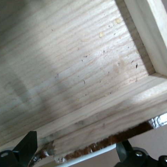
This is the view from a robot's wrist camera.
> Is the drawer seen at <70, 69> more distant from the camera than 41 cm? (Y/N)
N.
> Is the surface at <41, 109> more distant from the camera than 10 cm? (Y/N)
Y.
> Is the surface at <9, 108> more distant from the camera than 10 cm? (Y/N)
Y.
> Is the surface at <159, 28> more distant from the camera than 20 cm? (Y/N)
N.
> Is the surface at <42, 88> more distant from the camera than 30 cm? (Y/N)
N.
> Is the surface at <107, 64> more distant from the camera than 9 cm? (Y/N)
Y.
